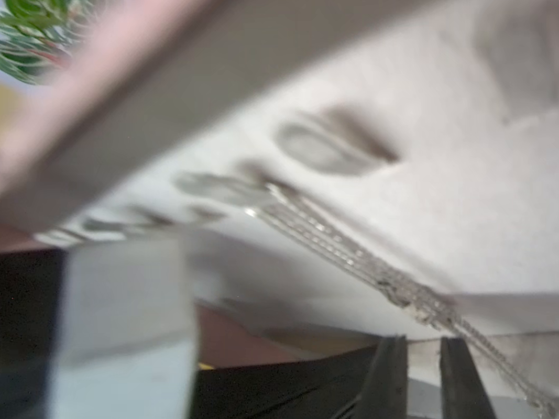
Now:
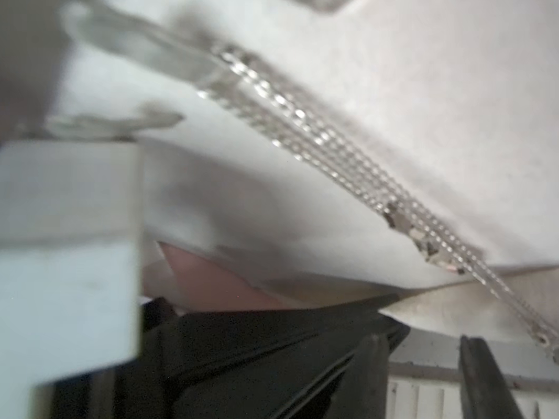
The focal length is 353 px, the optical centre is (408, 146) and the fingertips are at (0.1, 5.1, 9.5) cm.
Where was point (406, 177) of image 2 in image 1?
[411, 266]
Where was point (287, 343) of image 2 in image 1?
[292, 397]
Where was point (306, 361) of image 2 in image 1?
[312, 412]
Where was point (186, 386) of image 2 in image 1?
out of view
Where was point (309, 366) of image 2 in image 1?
[315, 417]
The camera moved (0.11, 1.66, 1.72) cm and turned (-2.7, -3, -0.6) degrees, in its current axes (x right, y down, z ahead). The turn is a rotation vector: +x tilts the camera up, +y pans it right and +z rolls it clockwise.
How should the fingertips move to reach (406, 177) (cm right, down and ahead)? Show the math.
Match in image 1: (411, 266)
Lens distortion: small, but non-square pixels can throw off triangulation
Depth ≈ 8.3 cm
Right of the camera = (x - centre x) * depth / focal length = (406 - 408) * 8.3 / 353 = 0.0 cm
Down from the camera = (y - centre y) * depth / focal length = (177 - 146) * 8.3 / 353 = 0.7 cm
From the fingertips = (right, down, depth) - fingertips = (0.0, 0.7, 8.3) - (0.1, 5.1, 9.5) = (-0.1, -4.4, -1.2) cm
Between the fingers? no
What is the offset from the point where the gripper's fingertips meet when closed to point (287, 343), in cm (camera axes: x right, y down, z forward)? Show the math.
Match in image 1: (292, 397)
Lens distortion: small, but non-square pixels can throw off triangulation
Depth ≈ 13.3 cm
Right of the camera ≈ -4.6 cm
Down from the camera ≈ 7.0 cm
From the fingertips = (right, down, depth) - fingertips = (-4.6, 7.0, 13.3) - (0.1, 5.1, 9.5) = (-4.7, 1.9, 3.8) cm
Between the fingers? no
